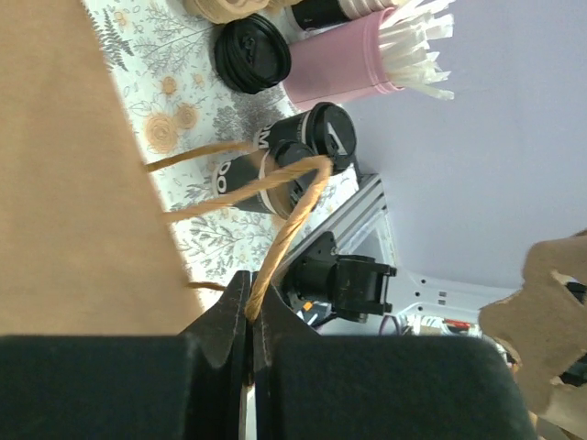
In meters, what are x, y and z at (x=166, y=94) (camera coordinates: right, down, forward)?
(-0.145, -0.142, 0.436)

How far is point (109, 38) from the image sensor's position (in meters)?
0.38

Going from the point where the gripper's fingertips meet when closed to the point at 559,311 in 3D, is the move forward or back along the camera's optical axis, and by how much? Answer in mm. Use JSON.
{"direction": "forward", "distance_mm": 36}

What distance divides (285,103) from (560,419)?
0.51 metres

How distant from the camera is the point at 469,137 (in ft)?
2.32

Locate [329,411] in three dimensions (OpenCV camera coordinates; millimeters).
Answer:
(3, 15, 30)

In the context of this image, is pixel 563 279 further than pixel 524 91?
No

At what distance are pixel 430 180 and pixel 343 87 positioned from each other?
0.32 meters

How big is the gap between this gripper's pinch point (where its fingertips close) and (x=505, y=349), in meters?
0.14

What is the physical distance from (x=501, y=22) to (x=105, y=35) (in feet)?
1.80

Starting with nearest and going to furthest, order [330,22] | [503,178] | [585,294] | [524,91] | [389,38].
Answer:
[585,294] < [389,38] < [330,22] < [524,91] < [503,178]

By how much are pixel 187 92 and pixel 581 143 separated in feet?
1.90

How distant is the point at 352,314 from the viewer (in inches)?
21.17

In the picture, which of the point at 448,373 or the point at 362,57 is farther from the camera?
the point at 362,57

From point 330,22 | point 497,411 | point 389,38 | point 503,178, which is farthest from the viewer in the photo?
point 503,178

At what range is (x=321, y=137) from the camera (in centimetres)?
47.0

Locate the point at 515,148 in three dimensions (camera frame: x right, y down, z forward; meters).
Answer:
(0.360, -0.117, 0.675)

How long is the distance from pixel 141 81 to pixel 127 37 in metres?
0.04

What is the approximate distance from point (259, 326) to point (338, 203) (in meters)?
0.64

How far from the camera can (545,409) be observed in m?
0.18

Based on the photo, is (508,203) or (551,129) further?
(508,203)

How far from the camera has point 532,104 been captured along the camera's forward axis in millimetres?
632

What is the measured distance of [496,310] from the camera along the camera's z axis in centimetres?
21.2

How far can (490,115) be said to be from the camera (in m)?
0.67

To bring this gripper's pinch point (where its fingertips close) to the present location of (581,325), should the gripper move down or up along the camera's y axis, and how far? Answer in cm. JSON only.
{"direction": "down", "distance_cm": 2.5}

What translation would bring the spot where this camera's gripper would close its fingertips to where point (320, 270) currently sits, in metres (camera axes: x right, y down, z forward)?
(0.054, 0.055, 0.442)

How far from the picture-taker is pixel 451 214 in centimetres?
79.4
